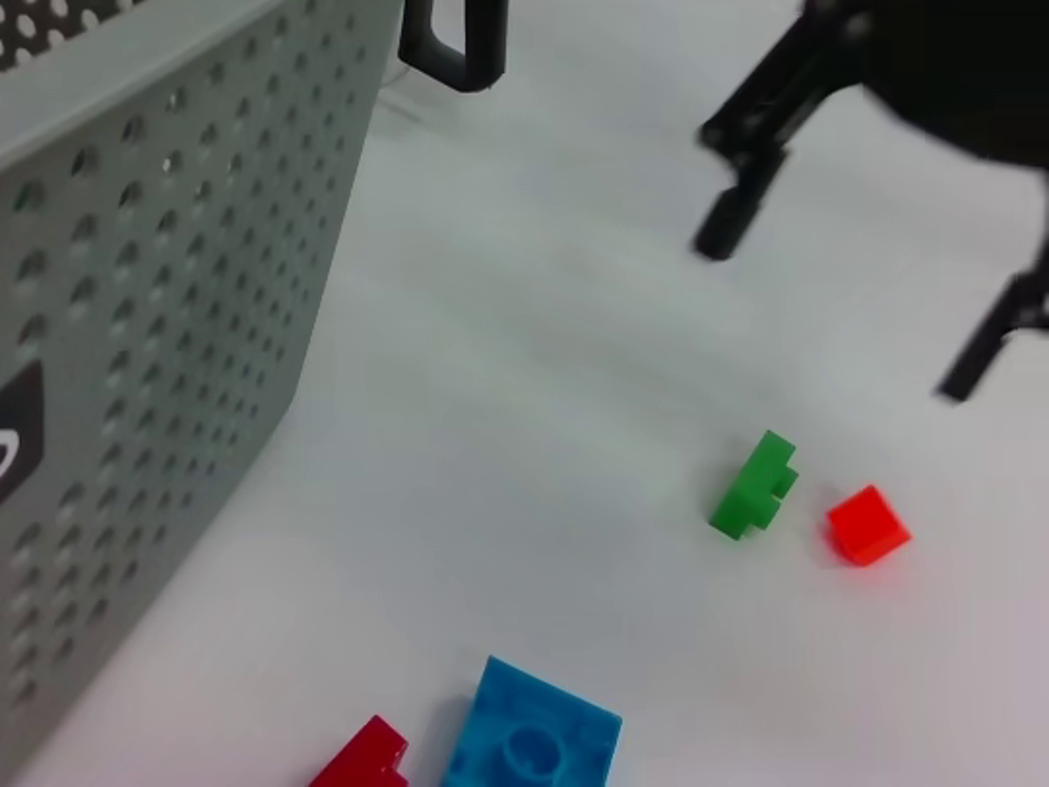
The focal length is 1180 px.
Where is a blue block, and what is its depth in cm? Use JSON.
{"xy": [530, 733], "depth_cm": 25.1}
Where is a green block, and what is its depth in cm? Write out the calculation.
Pixel: (766, 477)
Edges: (736, 475), (781, 503)
Apparent size = √((781 − 736)² + (503 − 475)²) = 53 px
Physical size ≈ 1.4 cm
Distance from the camera = focal length × physical size / apparent size = 1180 × 1.4 / 53 = 31.2 cm
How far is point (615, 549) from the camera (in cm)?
30.9
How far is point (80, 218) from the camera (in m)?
0.15
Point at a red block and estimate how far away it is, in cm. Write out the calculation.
Pixel: (865, 526)
Edges: (836, 546), (890, 512)
Apparent size = √((890 − 836)² + (546 − 512)²) = 64 px
Physical size ≈ 1.7 cm
Distance from the camera = focal length × physical size / apparent size = 1180 × 1.7 / 64 = 31.3 cm
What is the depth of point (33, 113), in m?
0.12
